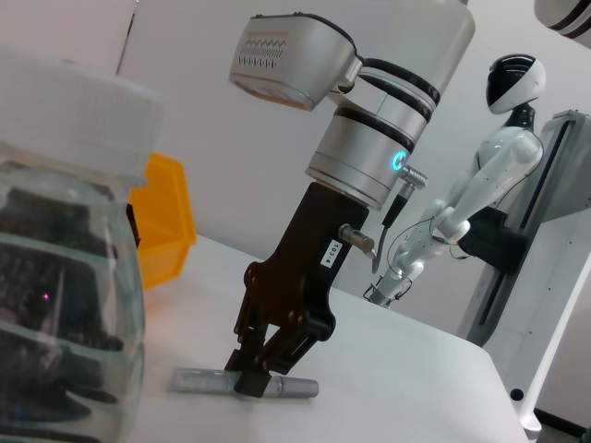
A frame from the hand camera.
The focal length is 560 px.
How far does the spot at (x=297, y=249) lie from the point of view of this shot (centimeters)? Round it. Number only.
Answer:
37
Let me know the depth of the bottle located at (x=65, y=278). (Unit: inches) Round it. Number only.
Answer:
4
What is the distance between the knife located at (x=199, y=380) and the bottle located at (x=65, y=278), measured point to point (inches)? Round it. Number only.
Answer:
11
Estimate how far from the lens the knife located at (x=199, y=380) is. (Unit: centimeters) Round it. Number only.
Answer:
37
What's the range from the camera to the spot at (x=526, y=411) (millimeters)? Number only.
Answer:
1875
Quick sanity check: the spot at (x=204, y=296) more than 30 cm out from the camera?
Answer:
yes
